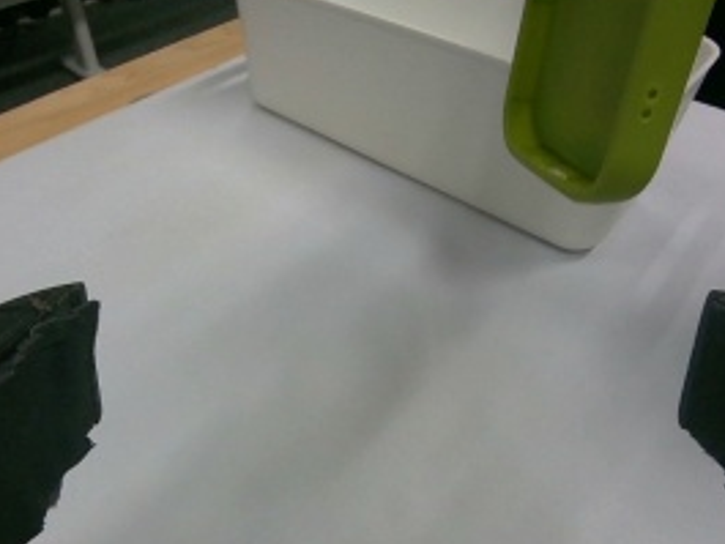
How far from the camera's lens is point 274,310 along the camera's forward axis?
0.293 metres

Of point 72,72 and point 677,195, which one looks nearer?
point 677,195

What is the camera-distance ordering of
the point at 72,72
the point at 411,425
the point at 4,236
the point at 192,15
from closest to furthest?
the point at 411,425
the point at 4,236
the point at 72,72
the point at 192,15

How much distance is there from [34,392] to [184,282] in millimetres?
238

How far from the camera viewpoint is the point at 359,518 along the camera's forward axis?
221mm

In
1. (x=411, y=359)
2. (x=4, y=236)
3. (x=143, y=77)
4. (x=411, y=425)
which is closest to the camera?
(x=411, y=425)

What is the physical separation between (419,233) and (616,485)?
0.162 m

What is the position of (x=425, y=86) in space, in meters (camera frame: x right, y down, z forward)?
(0.033, -0.100, 0.324)

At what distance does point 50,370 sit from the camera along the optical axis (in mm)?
74

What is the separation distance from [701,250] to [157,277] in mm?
301

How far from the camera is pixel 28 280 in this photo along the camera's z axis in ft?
0.980

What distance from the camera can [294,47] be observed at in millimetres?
370

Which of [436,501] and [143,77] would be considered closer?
[436,501]

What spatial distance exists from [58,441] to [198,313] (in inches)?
8.54

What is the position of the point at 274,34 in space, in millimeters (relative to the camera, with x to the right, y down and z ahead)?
(-55, -149, 373)

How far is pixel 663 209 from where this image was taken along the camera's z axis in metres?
0.368

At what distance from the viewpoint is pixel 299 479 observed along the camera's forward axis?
9.05 inches

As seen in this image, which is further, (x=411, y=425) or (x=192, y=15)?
(x=192, y=15)

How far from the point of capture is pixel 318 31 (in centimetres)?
35.0

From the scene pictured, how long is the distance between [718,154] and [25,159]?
1.511 feet

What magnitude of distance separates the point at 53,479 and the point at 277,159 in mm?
326

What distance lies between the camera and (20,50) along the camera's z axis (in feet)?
6.108

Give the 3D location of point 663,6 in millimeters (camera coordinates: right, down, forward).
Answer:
(65, -58, 133)
